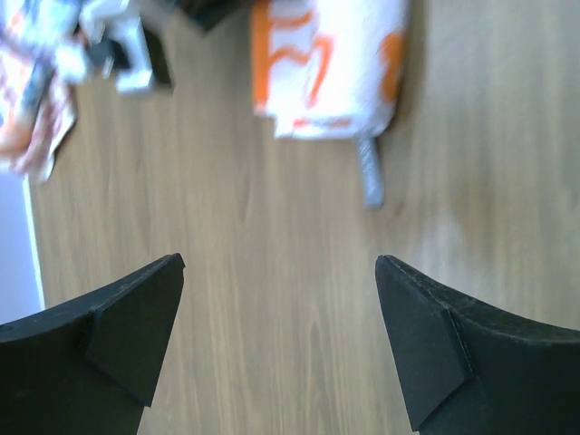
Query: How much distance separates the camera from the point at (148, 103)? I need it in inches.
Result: Depth: 13.6 inches.
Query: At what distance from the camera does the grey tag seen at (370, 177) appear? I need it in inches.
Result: 9.2 inches.
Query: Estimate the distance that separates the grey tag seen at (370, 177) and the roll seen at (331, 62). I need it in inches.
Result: 3.0 inches or so.
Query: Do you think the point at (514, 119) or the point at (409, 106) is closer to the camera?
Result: Pretty sure it's the point at (514, 119).
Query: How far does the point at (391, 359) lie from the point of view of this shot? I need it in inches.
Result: It's 9.6 inches away.
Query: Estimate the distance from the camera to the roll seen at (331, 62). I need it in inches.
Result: 7.7 inches.
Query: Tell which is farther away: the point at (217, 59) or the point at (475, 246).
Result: It's the point at (217, 59).
